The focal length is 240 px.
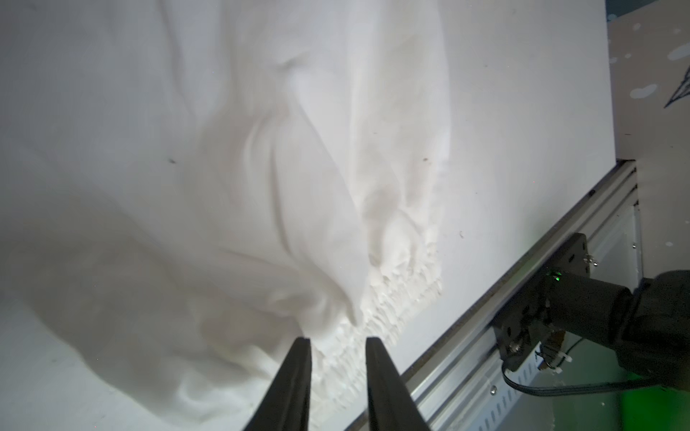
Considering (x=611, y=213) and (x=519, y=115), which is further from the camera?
(x=611, y=213)

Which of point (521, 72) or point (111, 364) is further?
point (521, 72)

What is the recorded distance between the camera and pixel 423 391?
22.6 cm

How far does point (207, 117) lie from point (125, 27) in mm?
49

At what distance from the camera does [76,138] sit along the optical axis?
11.1 cm

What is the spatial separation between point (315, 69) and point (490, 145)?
0.634ft

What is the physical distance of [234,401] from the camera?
143mm

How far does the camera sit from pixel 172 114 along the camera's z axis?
126 millimetres

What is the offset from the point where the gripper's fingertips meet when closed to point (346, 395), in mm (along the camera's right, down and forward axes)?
(4, 81, 89)

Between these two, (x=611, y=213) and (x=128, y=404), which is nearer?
(x=128, y=404)

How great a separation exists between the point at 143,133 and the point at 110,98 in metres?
0.018

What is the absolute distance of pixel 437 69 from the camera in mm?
201

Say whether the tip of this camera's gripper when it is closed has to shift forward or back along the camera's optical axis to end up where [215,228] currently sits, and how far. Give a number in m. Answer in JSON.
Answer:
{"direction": "forward", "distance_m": 0.045}

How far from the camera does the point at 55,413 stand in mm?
117

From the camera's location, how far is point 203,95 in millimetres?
132

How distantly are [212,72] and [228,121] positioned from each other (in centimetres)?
2.5

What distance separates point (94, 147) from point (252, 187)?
0.236ft

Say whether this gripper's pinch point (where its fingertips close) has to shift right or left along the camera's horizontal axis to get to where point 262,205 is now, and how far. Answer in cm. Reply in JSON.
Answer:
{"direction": "left", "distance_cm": 4.8}

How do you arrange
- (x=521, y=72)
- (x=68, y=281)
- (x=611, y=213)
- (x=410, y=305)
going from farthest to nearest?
(x=611, y=213), (x=521, y=72), (x=410, y=305), (x=68, y=281)

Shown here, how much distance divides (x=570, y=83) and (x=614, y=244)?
10.90 inches

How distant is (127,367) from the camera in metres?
0.126

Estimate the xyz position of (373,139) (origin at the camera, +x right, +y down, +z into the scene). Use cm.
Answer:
(2.3, -4.8, 17.2)

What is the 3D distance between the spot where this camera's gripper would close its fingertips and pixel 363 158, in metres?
0.114

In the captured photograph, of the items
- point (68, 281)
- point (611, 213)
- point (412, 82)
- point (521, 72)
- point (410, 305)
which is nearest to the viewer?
point (68, 281)

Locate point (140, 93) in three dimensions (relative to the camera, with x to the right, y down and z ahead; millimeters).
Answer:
(-100, -55, 120)

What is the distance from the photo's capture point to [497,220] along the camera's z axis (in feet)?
0.852

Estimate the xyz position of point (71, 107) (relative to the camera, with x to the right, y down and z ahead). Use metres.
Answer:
(-0.123, -0.045, 0.110)
